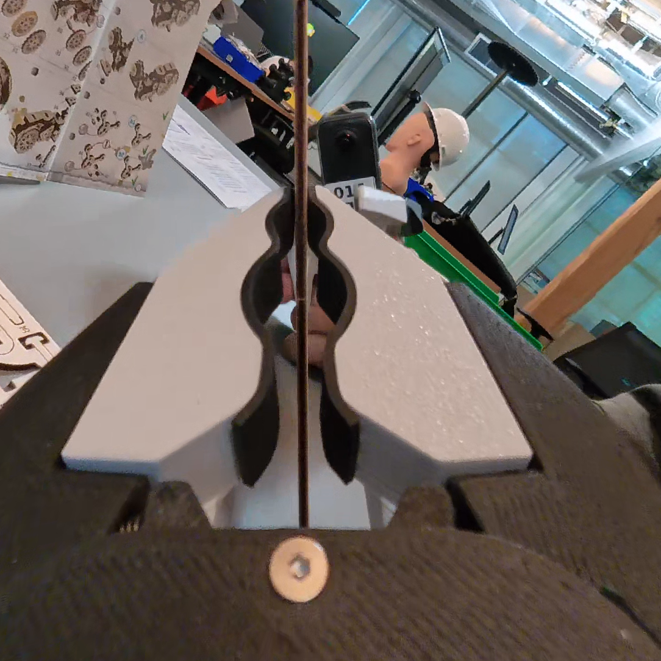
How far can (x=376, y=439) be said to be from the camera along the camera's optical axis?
0.073m

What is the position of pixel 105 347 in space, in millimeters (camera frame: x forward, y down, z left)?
(81, 2, 37)

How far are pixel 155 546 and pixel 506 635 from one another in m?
0.035

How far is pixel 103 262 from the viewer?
24.5 centimetres

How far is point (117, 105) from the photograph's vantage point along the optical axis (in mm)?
277

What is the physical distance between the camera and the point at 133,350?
3.18 inches

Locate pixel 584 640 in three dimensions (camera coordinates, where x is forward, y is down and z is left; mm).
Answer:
(53, 27, -23)

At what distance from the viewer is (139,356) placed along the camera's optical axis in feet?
0.261

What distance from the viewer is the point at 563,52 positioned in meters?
4.613

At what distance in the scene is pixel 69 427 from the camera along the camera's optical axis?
0.070 m

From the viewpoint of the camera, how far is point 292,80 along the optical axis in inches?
138.77

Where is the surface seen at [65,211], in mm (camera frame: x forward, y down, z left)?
(252, -65, 144)

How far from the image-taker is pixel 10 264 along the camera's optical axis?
19.4 centimetres
